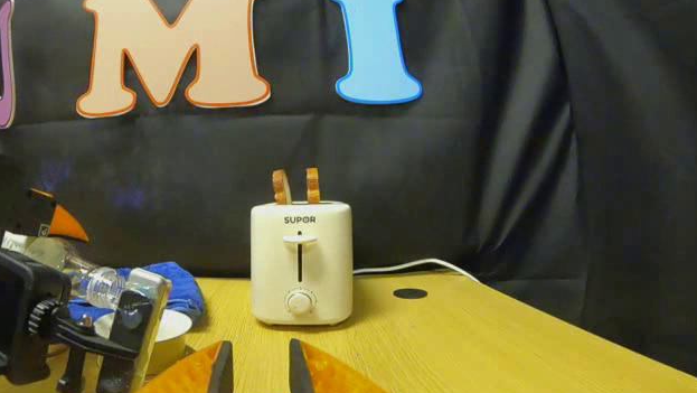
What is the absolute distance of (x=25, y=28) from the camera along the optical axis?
1.566ft

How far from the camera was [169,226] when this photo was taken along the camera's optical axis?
61.2cm

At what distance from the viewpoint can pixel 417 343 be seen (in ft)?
1.198

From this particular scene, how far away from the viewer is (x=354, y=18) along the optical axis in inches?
24.58

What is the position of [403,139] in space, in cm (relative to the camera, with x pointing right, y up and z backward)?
(10.4, 11.8, -64.7)

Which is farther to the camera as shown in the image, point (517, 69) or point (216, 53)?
point (517, 69)

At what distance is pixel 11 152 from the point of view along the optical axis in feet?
1.660

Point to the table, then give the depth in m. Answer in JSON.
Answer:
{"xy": [535, 384], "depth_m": 0.243}

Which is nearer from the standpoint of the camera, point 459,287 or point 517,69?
point 459,287

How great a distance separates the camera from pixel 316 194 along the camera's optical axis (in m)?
0.497

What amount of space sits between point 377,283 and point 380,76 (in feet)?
1.409

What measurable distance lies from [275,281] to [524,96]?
61.4 centimetres

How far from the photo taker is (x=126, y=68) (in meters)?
0.545

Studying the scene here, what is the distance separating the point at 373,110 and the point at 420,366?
49.3cm

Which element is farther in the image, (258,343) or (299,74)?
(299,74)

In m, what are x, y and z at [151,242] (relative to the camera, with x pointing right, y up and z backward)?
(-0.382, -0.106, -0.614)

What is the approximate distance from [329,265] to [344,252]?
25 millimetres

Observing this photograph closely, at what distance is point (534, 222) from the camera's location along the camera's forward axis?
0.671 metres

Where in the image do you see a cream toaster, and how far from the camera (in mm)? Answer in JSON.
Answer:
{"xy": [301, 261], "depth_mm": 405}
